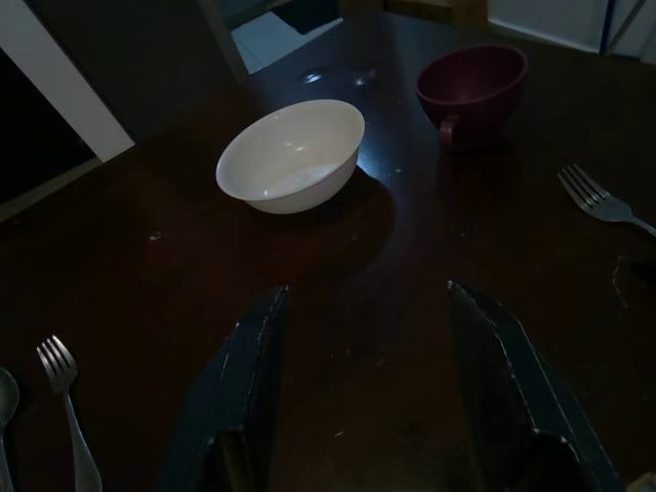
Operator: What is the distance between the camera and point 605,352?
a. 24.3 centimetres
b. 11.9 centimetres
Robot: a
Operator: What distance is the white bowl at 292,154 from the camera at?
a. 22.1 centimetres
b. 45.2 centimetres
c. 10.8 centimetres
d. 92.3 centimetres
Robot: b
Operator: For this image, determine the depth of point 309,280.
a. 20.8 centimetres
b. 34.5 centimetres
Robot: b
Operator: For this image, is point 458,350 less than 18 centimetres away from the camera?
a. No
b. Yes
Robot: b
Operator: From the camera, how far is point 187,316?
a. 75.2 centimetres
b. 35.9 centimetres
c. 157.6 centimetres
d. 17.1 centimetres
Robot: b
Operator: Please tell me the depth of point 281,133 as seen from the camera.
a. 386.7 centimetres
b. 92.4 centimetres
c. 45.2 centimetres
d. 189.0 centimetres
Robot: c
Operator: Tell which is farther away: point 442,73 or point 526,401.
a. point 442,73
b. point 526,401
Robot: a
